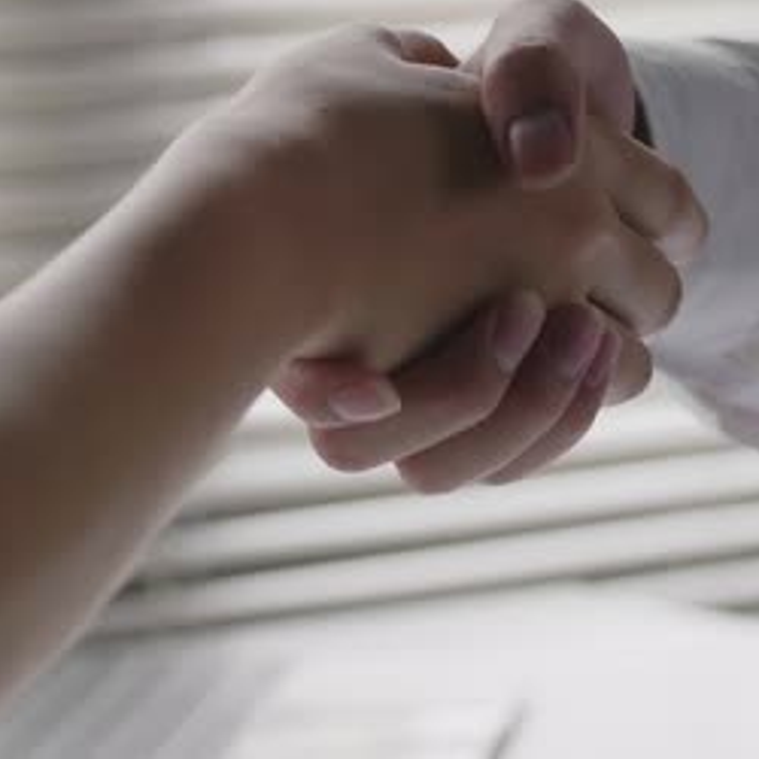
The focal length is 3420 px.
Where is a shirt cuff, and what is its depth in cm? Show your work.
Pixel: (727, 186)
Endpoints: (699, 44), (742, 338)
Size in the image = √((742 − 699)² + (338 − 44)²) = 297 px
True size ≈ 8.0 cm
Distance = focal length × true size ÷ size in the image = 3420 × 8.0 ÷ 297 = 92.1 cm
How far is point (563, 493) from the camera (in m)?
1.14
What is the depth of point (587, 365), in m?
0.87
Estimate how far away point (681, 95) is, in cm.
91.6
